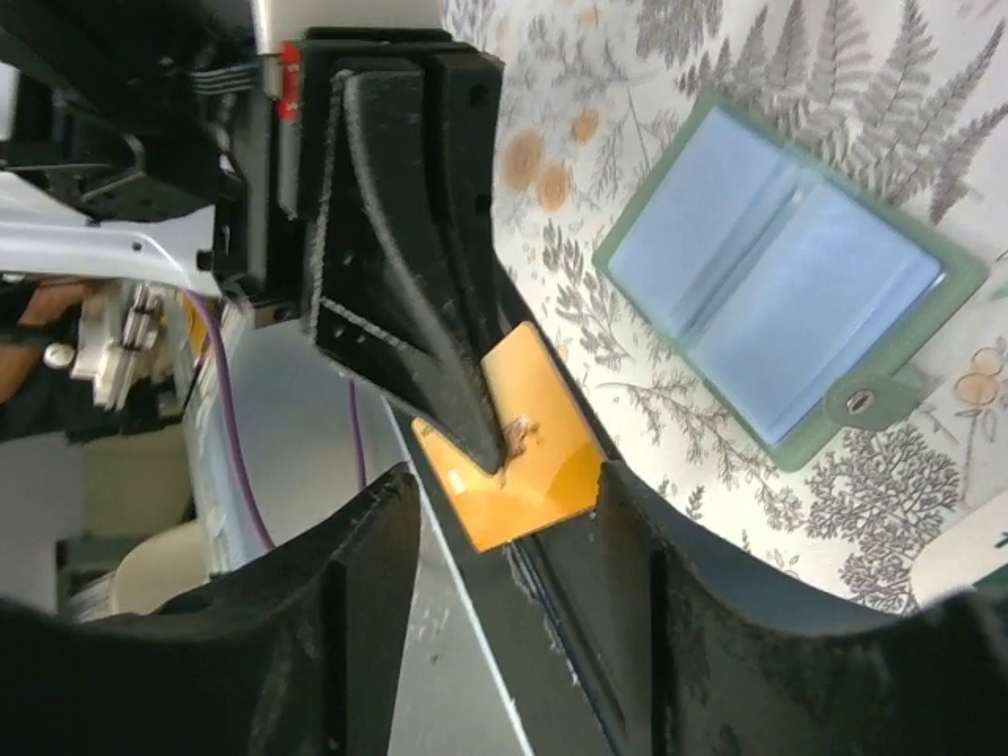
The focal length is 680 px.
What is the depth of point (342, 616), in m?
0.07
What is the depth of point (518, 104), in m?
0.45
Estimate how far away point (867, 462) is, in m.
0.26
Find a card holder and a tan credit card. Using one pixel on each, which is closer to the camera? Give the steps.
Card holder: at (796, 284), depth ≈ 27.5 cm
Tan credit card: at (541, 492), depth ≈ 20.1 cm
Comparison: 20.1 < 27.5
Closer: tan credit card
